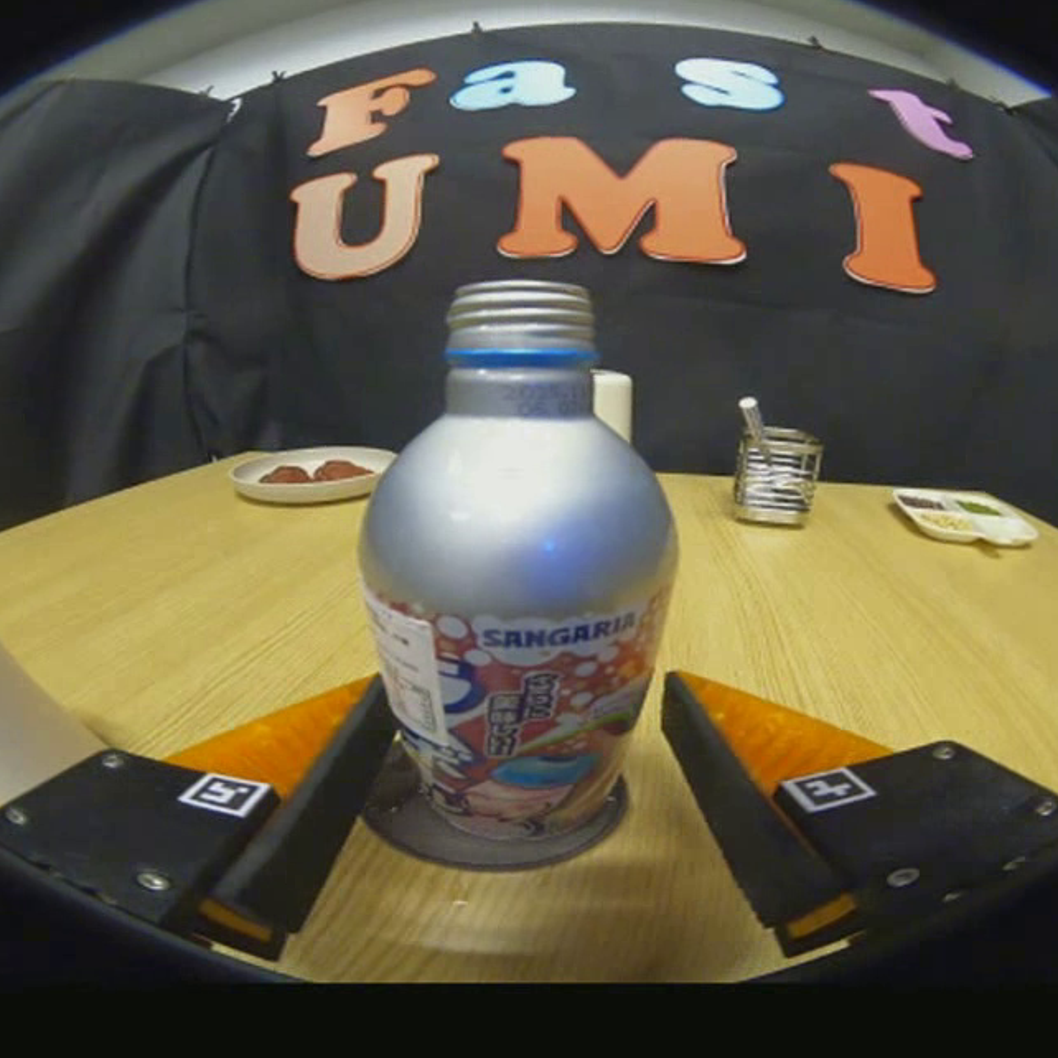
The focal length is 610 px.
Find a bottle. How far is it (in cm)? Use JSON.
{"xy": [516, 534], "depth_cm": 8.8}
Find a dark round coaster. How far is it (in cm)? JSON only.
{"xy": [412, 828], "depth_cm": 12.8}
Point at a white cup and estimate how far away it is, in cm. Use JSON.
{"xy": [610, 383], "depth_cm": 43.9}
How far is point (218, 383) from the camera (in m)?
1.05
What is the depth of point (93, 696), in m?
0.18
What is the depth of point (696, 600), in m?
0.31
